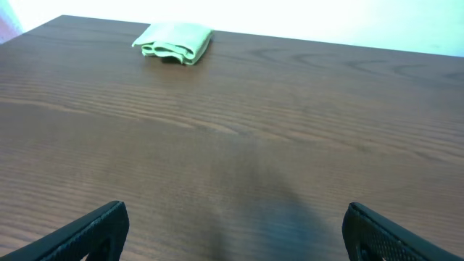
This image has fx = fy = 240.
The left/right displacement of the cloth at (177, 40) relative to the tool tip is eleven centimetres left.
Projected onto the approach axis, the distance from the fingertips to the cloth at (177, 40) comes to forty centimetres.
